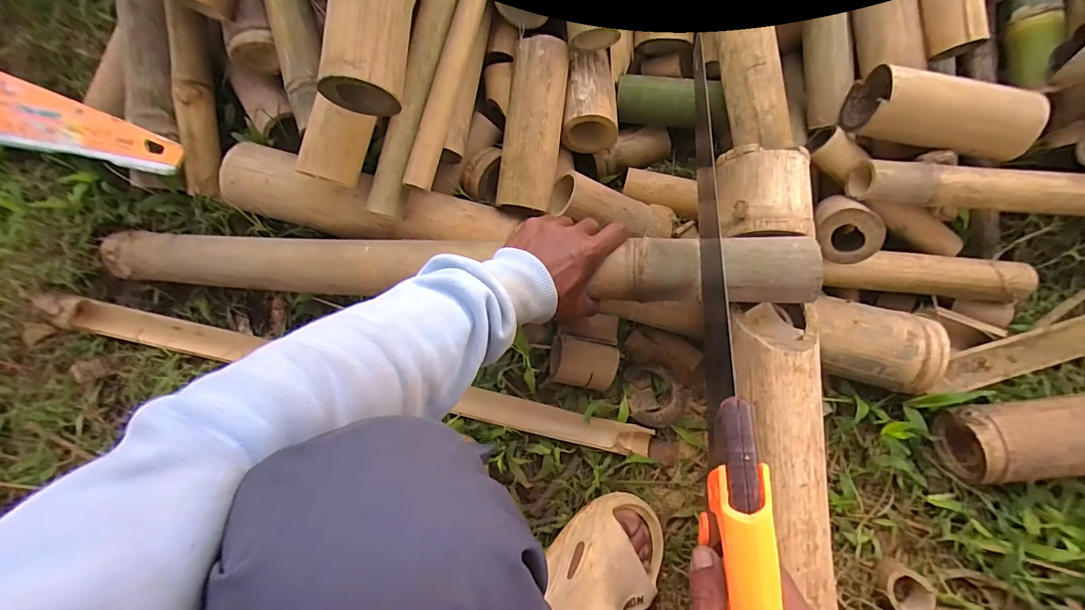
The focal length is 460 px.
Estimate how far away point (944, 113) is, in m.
0.46
